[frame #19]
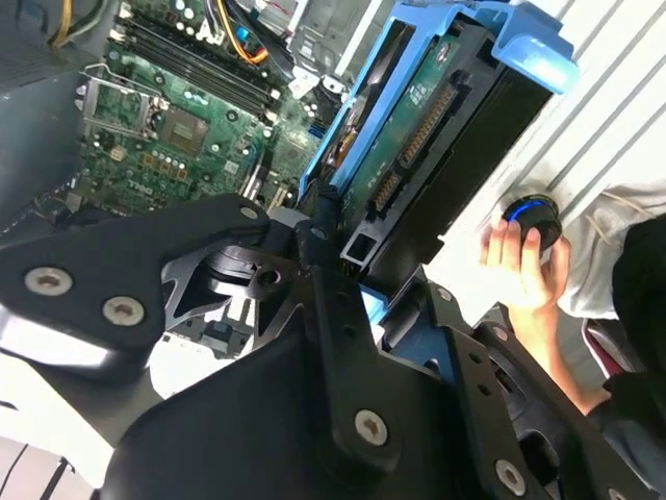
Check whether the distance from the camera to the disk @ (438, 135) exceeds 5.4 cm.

Yes

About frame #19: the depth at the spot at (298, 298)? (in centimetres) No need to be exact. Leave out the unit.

10

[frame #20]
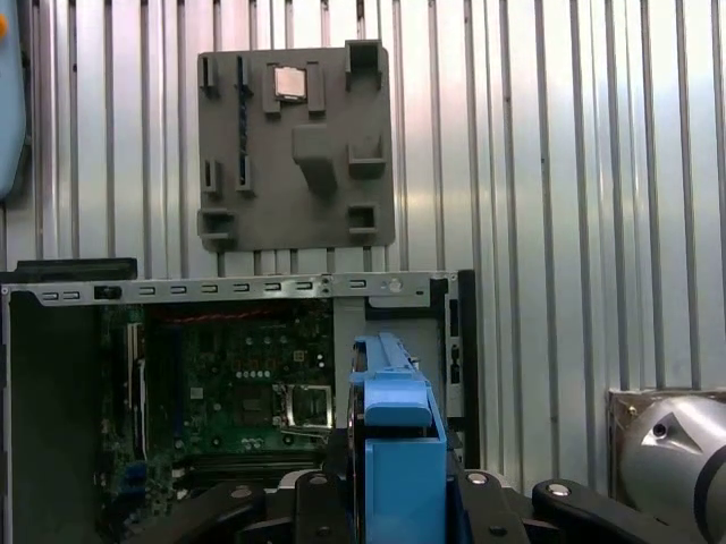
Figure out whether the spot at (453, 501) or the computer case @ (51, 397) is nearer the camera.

spot at (453, 501)

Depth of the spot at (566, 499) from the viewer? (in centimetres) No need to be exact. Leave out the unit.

11

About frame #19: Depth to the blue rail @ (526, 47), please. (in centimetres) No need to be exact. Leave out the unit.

9

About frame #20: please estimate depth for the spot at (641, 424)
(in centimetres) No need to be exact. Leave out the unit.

47

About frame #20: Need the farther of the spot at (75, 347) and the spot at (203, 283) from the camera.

spot at (75, 347)

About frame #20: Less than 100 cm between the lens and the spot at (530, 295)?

Yes

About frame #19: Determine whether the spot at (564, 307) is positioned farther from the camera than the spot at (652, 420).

Yes

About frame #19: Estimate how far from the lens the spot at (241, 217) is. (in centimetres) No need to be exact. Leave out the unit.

11

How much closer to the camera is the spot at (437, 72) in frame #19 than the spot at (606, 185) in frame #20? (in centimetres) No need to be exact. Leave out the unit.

39

